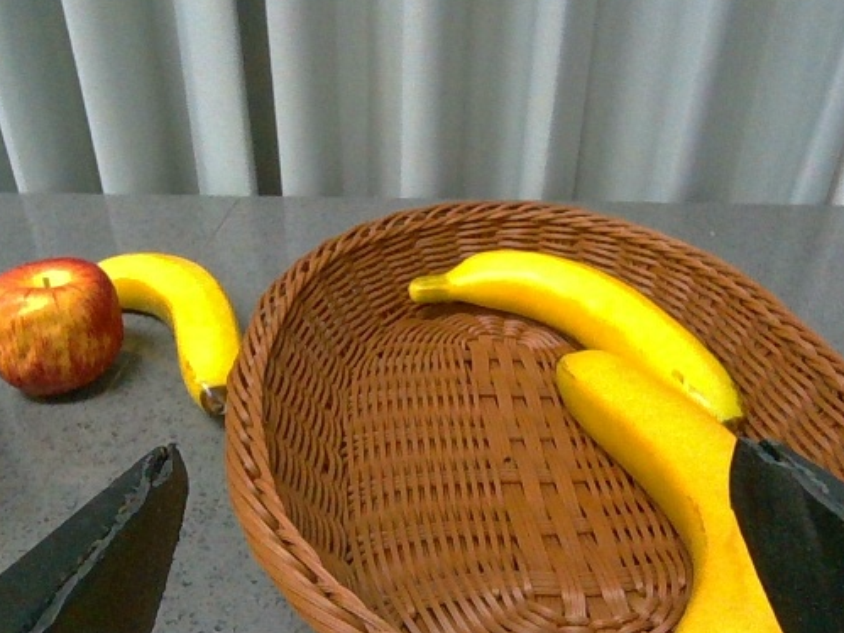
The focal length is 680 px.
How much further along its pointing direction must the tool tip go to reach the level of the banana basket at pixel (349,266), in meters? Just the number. 0.269
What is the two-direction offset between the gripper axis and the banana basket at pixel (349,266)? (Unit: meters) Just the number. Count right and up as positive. (-0.029, -0.103)
